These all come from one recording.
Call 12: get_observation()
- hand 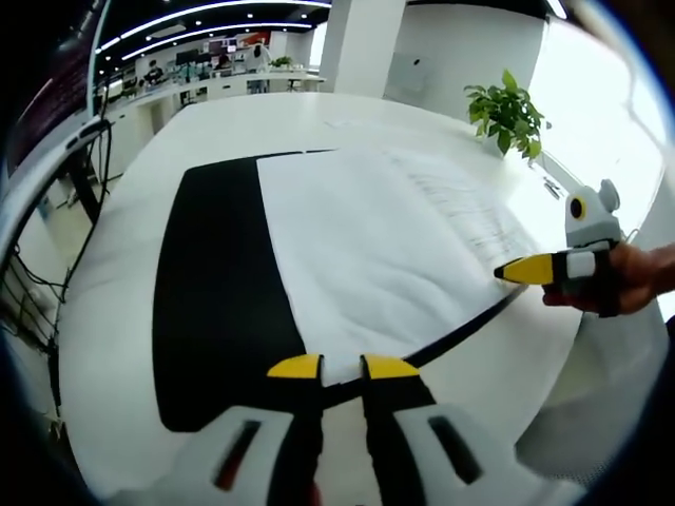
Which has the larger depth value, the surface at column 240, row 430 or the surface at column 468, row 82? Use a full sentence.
Comparing the surface at column 468, row 82 and the surface at column 240, row 430, the more distant object is the surface at column 468, row 82.
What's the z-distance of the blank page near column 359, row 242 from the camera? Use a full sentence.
Measured from the camera, the blank page near column 359, row 242 is 0.197 m away.
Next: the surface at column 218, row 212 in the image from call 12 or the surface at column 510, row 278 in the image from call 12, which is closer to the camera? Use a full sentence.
Of the two, the surface at column 218, row 212 in the image from call 12 and the surface at column 510, row 278 in the image from call 12, the one nearest the camera is the surface at column 510, row 278 in the image from call 12.
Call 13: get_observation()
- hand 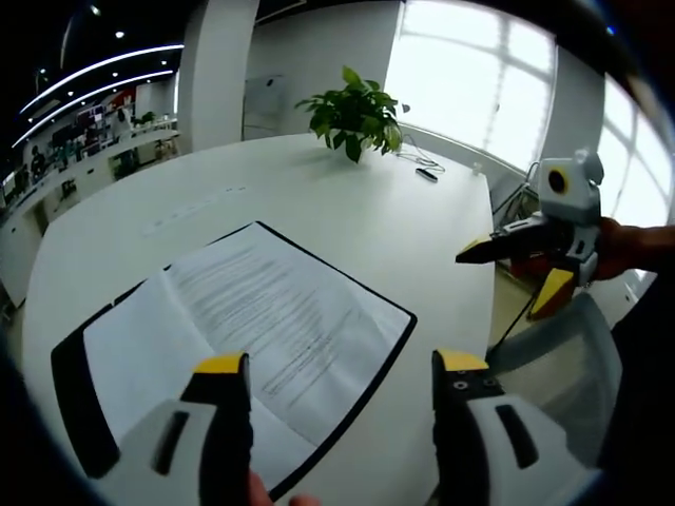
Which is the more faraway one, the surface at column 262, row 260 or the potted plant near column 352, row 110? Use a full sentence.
Out of the surface at column 262, row 260 and the potted plant near column 352, row 110, the one further from the camera is the potted plant near column 352, row 110.
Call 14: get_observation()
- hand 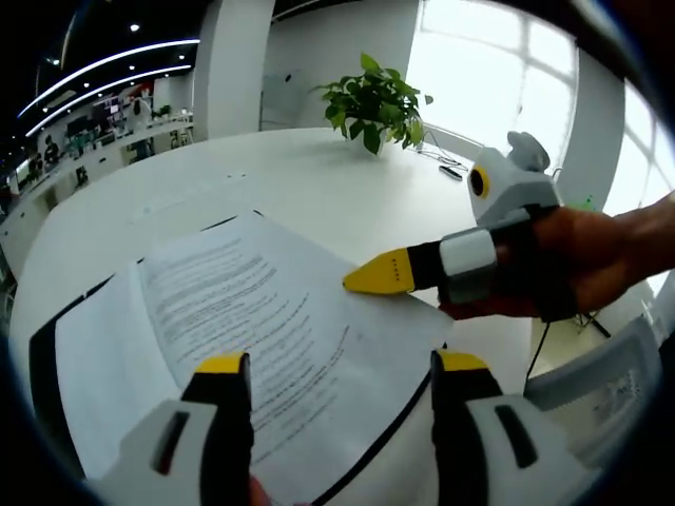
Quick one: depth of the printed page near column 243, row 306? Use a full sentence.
The z-distance from the camera to the printed page near column 243, row 306 is 0.183 m.
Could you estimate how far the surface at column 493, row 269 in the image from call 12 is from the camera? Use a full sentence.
Seen from the camera, the surface at column 493, row 269 in the image from call 12 lies at a depth of 0.194 m.
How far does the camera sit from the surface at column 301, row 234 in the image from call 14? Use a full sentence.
The surface at column 301, row 234 in the image from call 14 appears at a camera distance of 0.295 m.
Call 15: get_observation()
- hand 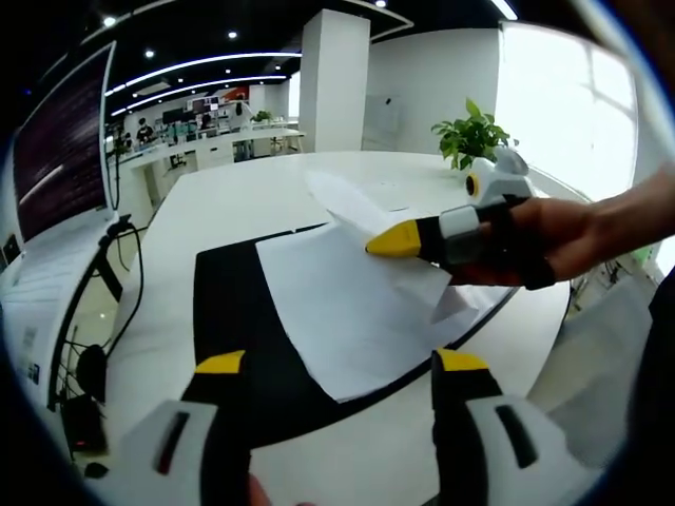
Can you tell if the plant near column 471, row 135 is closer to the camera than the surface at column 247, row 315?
no
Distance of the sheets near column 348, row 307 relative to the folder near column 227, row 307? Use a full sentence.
In the real scene, the folder near column 227, row 307 and the sheets near column 348, row 307 are separated by 0.154 m, point to point.
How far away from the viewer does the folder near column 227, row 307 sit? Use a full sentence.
The scene depth at the folder near column 227, row 307 is 0.252 m.
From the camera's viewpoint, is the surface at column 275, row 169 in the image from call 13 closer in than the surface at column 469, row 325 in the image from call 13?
no
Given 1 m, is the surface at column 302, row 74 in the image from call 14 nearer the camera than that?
no
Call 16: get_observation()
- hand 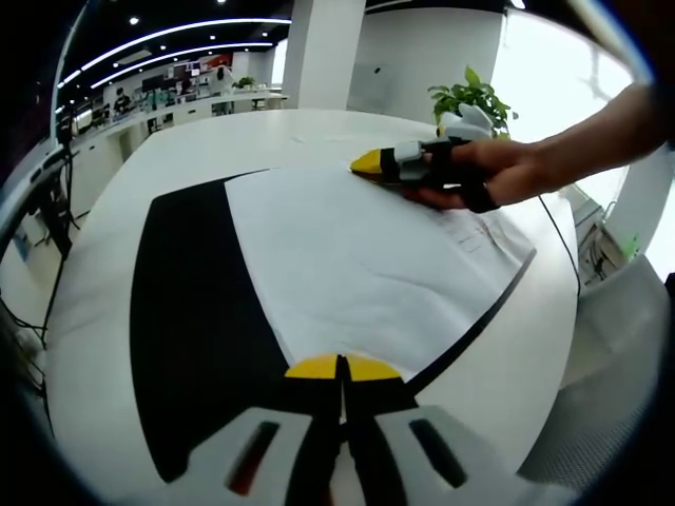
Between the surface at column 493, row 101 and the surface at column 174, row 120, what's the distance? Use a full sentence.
The distance separating the surface at column 493, row 101 and the surface at column 174, row 120 is roughly 2.396 m.
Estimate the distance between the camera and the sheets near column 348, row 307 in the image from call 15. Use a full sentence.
The distance from the camera to the sheets near column 348, row 307 in the image from call 15 is 0.263 m.
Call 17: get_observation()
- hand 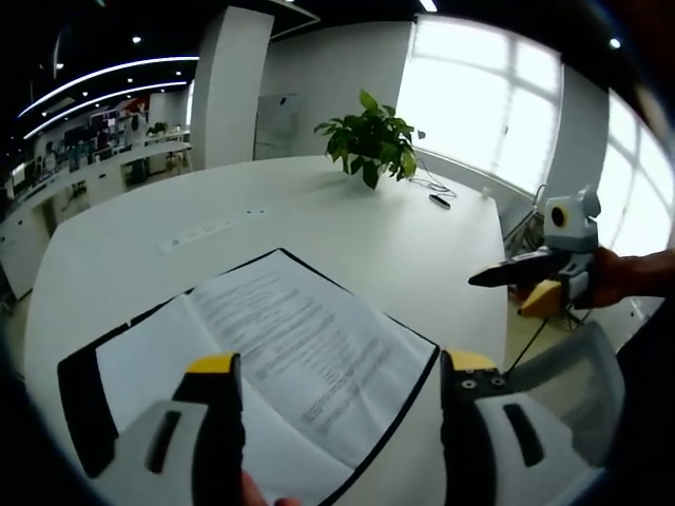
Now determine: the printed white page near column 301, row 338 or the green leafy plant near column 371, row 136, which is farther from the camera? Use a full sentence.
In terms of distance to the camera, between the printed white page near column 301, row 338 and the green leafy plant near column 371, row 136 the larger belongs to the green leafy plant.
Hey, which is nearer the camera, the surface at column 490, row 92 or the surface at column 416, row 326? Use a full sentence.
Out of the surface at column 490, row 92 and the surface at column 416, row 326, closest to the camera is the surface at column 416, row 326.
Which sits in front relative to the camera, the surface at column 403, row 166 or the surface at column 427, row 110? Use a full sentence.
Comparing how far the surface at column 403, row 166 and the surface at column 427, row 110 are from the camera, the nearer is the surface at column 403, row 166.
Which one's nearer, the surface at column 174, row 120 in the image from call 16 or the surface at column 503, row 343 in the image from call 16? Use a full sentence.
Of the surface at column 503, row 343 in the image from call 16 and the surface at column 174, row 120 in the image from call 16, the one nearer the lens is the surface at column 503, row 343 in the image from call 16.
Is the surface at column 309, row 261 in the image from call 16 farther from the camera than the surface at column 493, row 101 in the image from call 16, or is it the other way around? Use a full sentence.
Of the surface at column 309, row 261 in the image from call 16 and the surface at column 493, row 101 in the image from call 16, the more remote from the camera is the surface at column 493, row 101 in the image from call 16.
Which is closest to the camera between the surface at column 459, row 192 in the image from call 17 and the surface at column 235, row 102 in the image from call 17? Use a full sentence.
Of the surface at column 459, row 192 in the image from call 17 and the surface at column 235, row 102 in the image from call 17, the shallower in depth is the surface at column 459, row 192 in the image from call 17.
